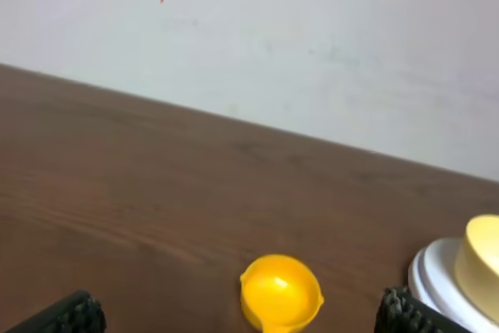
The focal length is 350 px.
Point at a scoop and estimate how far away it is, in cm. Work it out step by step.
Position in the image: (283, 300)
Opposite edges: (249, 320), (317, 312)
Apparent span = √((317 − 249)² + (320 − 312)²) = 68 px
Physical span ≈ 5.5 cm
Distance from the camera = focal length × physical span / apparent span = 350 × 5.5 / 68 = 28.3 cm
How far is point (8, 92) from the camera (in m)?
0.528
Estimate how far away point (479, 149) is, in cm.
60.0
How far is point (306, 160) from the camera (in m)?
0.533
